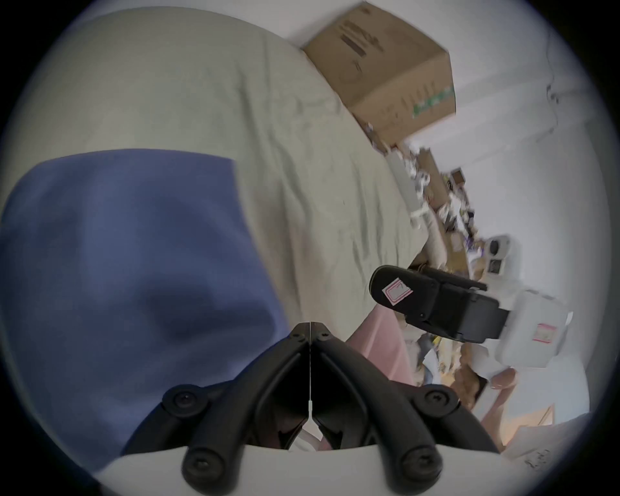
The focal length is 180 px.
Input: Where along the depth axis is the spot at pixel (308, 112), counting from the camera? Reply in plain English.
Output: Depth: 31.2 centimeters.
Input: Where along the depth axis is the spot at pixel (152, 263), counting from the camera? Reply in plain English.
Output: Depth: 9.3 centimeters.
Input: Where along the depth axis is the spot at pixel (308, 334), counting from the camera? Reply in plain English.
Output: Depth: 9.2 centimeters.
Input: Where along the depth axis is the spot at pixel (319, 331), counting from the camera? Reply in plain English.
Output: Depth: 9.2 centimeters.
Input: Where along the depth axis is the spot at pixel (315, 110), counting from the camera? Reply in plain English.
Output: Depth: 33.6 centimeters.
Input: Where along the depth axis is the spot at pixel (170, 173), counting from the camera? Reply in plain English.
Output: Depth: 11.1 centimeters.
